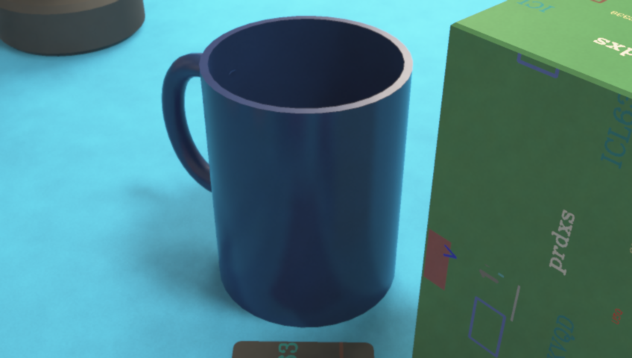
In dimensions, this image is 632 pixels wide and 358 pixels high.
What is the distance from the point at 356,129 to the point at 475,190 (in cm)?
6.2

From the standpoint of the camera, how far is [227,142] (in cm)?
25.7

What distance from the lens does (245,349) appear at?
0.285m

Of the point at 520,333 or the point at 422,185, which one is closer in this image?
the point at 520,333

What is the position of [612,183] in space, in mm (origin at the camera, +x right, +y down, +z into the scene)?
(64, 1, 161)

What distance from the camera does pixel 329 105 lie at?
319 millimetres

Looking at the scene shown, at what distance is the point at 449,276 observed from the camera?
215 millimetres

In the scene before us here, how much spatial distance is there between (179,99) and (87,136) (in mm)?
114

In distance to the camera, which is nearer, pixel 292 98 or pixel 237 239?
pixel 237 239

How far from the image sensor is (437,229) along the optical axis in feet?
0.693

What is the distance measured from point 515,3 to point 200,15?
38.7 centimetres

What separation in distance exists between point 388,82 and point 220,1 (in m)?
0.304

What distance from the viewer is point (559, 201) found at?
174mm

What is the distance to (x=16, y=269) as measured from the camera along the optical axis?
1.057 ft

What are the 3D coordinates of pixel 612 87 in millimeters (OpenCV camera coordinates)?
(61, -19, 152)

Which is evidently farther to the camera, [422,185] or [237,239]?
[422,185]

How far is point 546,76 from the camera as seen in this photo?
16.3cm

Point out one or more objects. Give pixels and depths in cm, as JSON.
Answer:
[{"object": "mug", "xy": [299, 165], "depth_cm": 24.9}]
